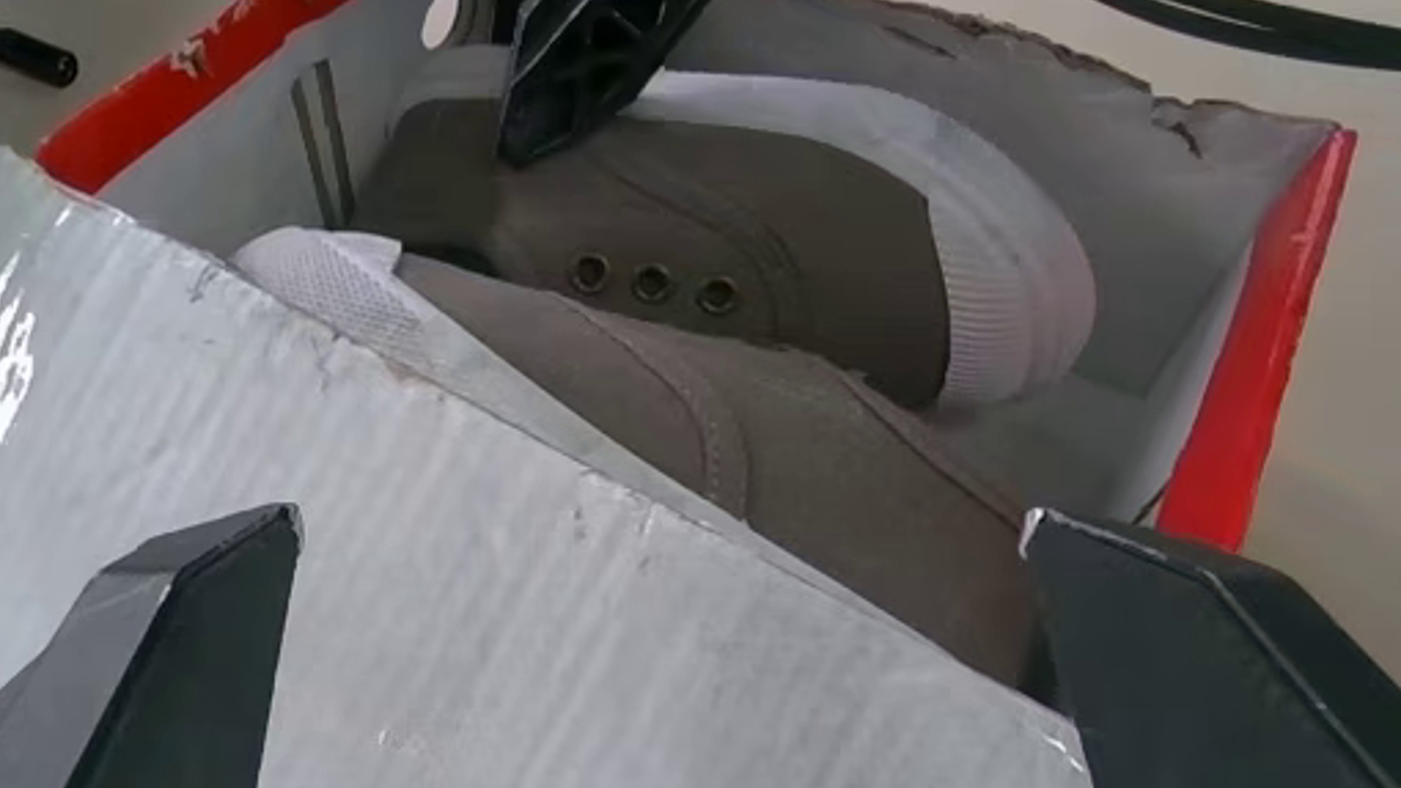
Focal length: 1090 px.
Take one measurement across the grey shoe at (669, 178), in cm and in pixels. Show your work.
Physical span ≈ 14.7 cm
Endpoints: (407, 97), (1092, 309)
Span in pixels = √((1092 - 407)² + (309 - 97)²) = 717 px
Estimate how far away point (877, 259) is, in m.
0.191
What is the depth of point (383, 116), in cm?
24.3
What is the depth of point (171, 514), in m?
0.154
